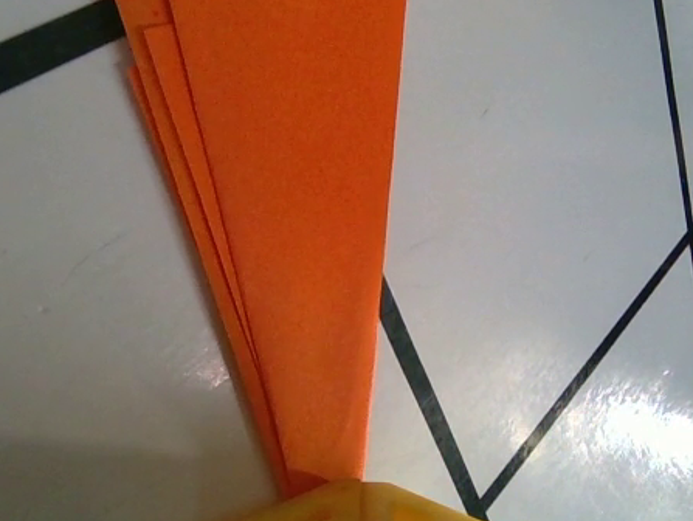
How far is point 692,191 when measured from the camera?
16.2 centimetres

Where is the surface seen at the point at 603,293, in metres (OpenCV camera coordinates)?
(0.058, 0.008, 0.138)

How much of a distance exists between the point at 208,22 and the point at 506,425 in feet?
0.294

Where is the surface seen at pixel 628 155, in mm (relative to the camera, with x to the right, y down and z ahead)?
(63, -23, 138)

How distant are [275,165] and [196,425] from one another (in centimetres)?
3.4

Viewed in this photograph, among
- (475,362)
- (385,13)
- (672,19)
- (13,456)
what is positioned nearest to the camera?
(13,456)

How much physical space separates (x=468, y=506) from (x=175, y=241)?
0.077 meters

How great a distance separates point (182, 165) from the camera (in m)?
0.070

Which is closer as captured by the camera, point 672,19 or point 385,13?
point 385,13

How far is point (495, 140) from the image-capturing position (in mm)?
107

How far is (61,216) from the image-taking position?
0.063 meters

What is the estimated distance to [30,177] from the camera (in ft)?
0.199

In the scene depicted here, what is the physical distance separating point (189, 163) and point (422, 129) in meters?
0.040

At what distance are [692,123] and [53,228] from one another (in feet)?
0.508

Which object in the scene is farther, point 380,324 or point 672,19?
point 672,19

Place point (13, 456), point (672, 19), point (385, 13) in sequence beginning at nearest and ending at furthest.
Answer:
1. point (13, 456)
2. point (385, 13)
3. point (672, 19)

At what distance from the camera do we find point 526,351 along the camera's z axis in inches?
4.72

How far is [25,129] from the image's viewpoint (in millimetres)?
60

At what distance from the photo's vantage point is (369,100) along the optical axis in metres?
0.082

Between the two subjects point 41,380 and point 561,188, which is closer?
point 41,380

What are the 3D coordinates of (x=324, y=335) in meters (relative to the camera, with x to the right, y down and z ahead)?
(-0.003, 0.010, 0.083)

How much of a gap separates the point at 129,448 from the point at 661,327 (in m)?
0.140

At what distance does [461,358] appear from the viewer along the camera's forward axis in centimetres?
10.7
